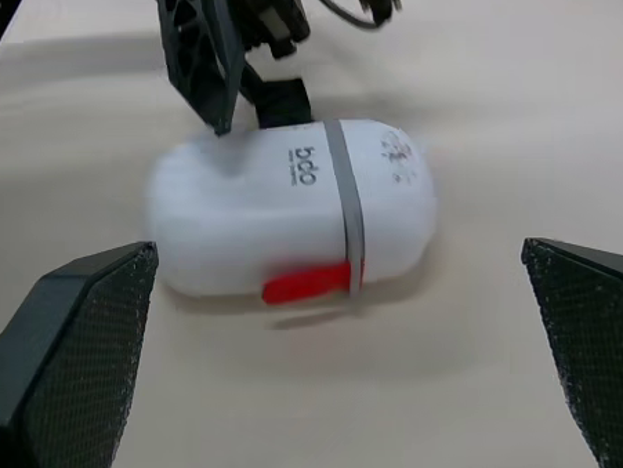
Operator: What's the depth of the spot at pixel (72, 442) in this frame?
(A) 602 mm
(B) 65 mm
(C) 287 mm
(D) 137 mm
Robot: B
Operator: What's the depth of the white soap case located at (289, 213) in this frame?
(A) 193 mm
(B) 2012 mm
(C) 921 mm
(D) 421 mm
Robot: A
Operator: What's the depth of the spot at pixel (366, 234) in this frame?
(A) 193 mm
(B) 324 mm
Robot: A
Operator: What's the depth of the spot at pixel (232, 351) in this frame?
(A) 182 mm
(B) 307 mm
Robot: A
